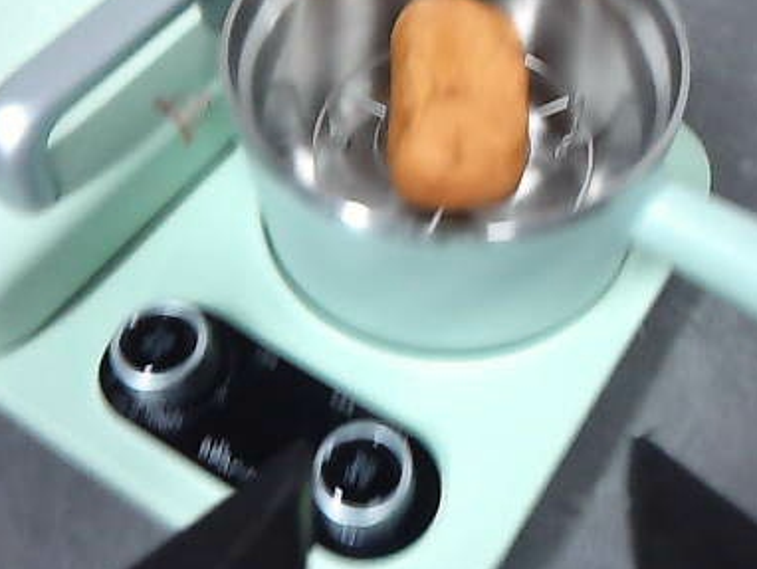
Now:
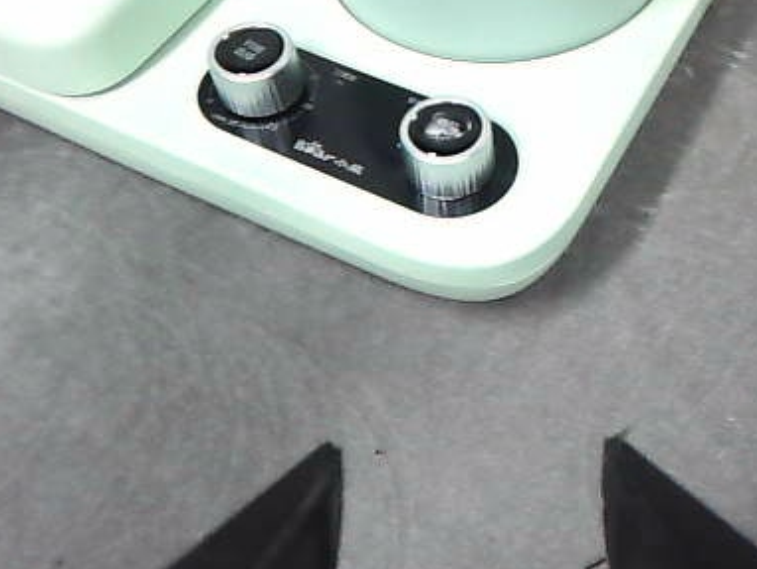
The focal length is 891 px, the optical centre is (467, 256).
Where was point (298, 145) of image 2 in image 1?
[204, 446]
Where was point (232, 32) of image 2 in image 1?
[141, 319]
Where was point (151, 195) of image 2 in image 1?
hidden
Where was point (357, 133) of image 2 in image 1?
[271, 434]
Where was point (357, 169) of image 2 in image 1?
hidden
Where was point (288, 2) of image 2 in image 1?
[217, 248]
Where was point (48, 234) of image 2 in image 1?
out of view
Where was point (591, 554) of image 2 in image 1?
out of view
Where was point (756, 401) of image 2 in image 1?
out of view
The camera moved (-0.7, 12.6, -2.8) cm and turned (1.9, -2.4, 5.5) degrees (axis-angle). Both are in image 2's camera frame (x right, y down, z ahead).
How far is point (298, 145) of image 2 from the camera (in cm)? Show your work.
Match in image 1: (204, 446)
Lens distortion: small
With the camera's turn undone = (204, 446) rotated by (-1.9, 2.4, -5.5) degrees = (263, 497)
Parallax in y = 497 − 145 = 352 px
Pixels from centre = 497 − 256 = 241 px
Depth = (focal length × move down − pixels from centre × move ahead) / parallax = (891 × 12.6 − 241 × (-2.8)) / 352 = (11226.6 − (-674.8)) / 352 = 11901.4 / 352 = 33.8 cm
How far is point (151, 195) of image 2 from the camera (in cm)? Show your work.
Match in image 1: hidden, so can't triangulate
Depth ≈ 40.1 cm
